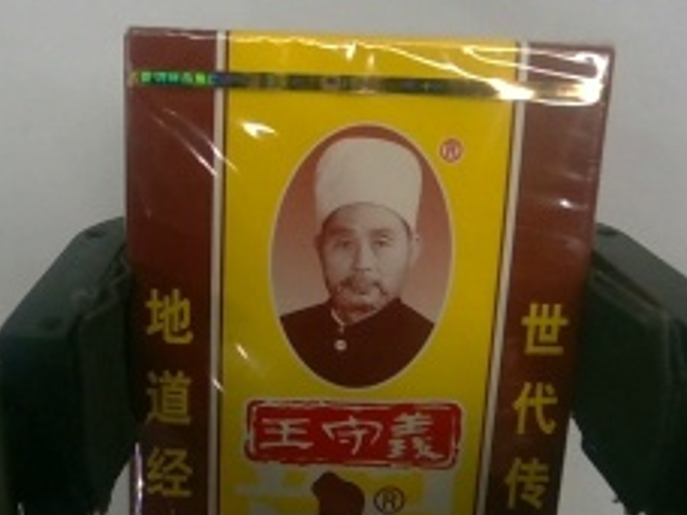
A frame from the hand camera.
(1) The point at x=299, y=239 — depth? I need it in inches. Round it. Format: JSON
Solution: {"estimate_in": 3}
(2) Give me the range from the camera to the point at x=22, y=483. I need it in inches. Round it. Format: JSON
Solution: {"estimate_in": 3}
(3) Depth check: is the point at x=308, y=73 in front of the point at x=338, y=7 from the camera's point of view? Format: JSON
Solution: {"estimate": true}
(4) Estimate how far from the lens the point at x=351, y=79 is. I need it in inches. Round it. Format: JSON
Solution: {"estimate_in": 3}
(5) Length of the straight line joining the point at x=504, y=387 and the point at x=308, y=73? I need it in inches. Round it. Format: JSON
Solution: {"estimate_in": 2}
